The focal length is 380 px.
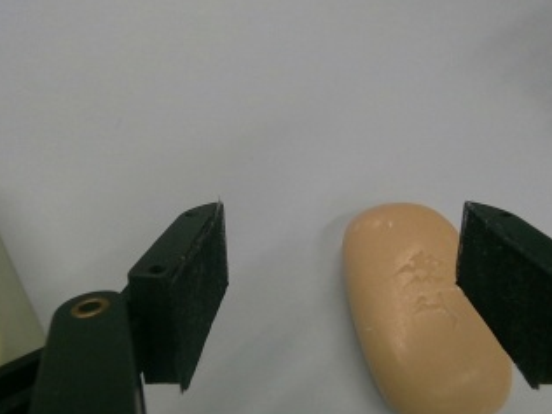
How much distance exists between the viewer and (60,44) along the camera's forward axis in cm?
26.3

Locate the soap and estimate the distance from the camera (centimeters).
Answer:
(427, 311), 14.1 centimeters

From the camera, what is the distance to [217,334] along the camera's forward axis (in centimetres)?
15.9

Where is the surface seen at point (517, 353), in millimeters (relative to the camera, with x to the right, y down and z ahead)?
(49, 30, 74)

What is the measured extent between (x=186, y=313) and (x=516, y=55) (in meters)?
0.298

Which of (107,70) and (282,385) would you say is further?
(107,70)

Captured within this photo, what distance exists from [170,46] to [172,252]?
0.740ft

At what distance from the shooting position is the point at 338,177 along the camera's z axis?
20.2 cm

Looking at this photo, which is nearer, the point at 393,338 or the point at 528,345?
the point at 528,345

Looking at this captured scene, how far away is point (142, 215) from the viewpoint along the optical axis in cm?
19.0

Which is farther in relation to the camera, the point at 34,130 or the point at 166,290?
the point at 34,130

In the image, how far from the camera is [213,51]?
0.260 meters

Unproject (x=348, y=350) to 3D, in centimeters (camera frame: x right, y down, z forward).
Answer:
(3.0, 5.9, 15.4)

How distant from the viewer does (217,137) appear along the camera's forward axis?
21.8 cm

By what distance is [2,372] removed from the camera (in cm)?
6.3

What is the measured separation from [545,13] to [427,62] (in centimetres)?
13.3

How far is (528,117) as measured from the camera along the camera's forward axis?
228 millimetres
